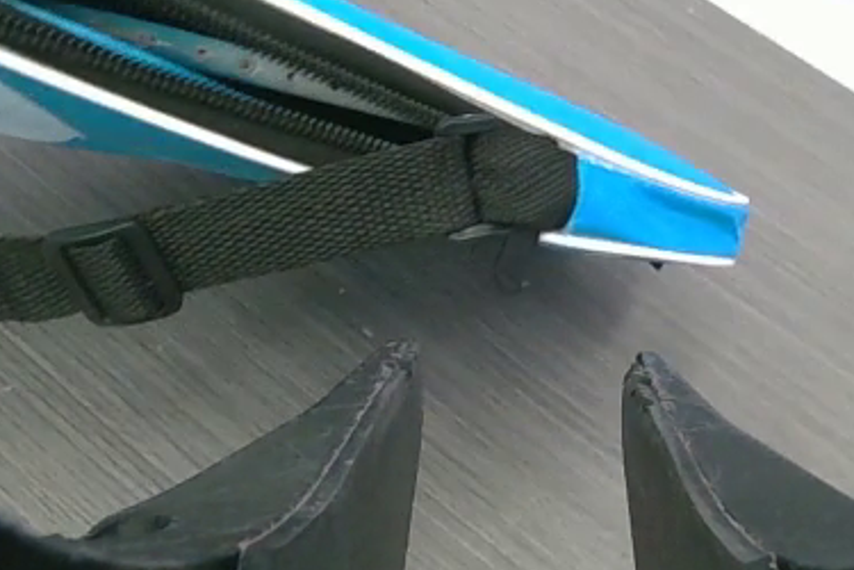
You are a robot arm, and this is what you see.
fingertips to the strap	8.6 centimeters
